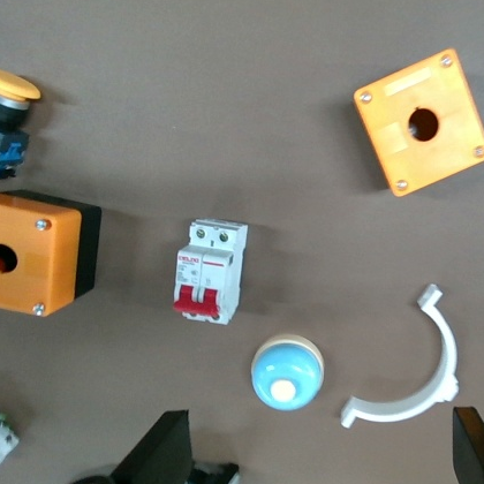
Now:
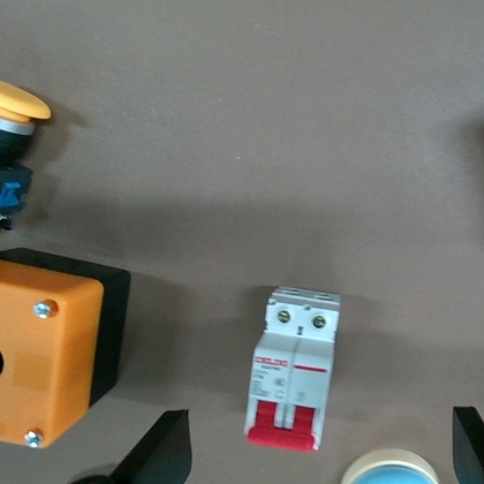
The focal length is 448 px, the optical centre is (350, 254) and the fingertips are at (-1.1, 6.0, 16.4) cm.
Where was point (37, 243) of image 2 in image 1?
[34, 187]
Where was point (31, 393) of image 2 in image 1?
[36, 280]
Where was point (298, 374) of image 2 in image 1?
[206, 267]
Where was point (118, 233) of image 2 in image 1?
[91, 180]
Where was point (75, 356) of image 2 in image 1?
[64, 258]
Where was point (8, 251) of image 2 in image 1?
[14, 191]
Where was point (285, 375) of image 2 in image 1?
[197, 268]
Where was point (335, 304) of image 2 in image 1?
[237, 227]
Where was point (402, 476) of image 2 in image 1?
[293, 350]
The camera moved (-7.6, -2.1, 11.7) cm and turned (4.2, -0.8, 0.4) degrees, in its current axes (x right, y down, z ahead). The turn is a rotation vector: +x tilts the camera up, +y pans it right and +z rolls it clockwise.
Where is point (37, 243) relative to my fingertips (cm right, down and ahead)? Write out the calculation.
Match in image 1: (34, 187)
Lens distortion: small, but the parallax is too slight for a reliable depth
Depth ≈ 26.0 cm
Right of the camera ≈ -18.4 cm
Down from the camera ≈ -0.6 cm
From the fingertips = (right, down, depth) - fingertips = (-18.4, -0.6, 26.0) - (-1.1, 6.0, 16.4) = (-17.3, -6.6, 9.6) cm
Between the fingers? no
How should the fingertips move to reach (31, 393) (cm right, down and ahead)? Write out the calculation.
Match in image 1: (36, 280)
Lens distortion: small
Without the rotation = (36, 280) rotated by (-4.2, 0.8, -0.4) degrees = (43, 315)
Shift in y = 315 - 393 = -78 px
Pixels from centre = 315 - 254 = 61 px
Depth = (focal length × move down - pixels from centre × move ahead) / shift = (448 × (-2.1) - 61 × 11.7) / (-78) = (-940.8 - 713.7) / (-78) = -1654.5 / (-78) = 21.2 cm
Right of the camera ≈ -15.3 cm
Down from the camera ≈ 6.7 cm
From the fingertips = (right, down, depth) - fingertips = (-15.3, 6.7, 21.2) - (-1.1, 6.0, 16.4) = (-14.2, 0.7, 4.8) cm
Between the fingers? no
